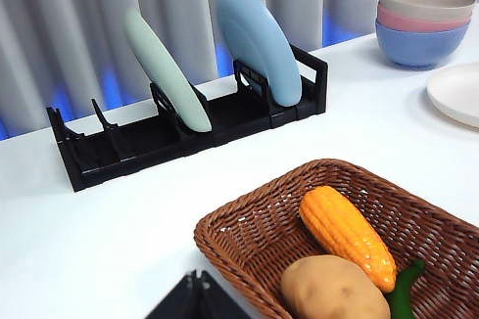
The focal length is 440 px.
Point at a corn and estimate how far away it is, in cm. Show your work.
Position in the image: (347, 236)
Edges: (306, 193), (394, 281)
Size in the image = √((394 - 306)² + (281 - 193)²) = 124 px
Physical size ≈ 11.9 cm
Depth = focal length × physical size / size in the image = 440 × 11.9 / 124 = 42.2 cm
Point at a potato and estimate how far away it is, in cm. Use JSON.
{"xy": [336, 303], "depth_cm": 33.2}
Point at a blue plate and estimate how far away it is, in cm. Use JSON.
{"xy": [259, 43], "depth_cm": 59.0}
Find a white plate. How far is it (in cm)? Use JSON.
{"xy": [469, 93], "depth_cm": 67.8}
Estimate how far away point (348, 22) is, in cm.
93.0
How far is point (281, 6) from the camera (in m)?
0.870
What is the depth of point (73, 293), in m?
0.466
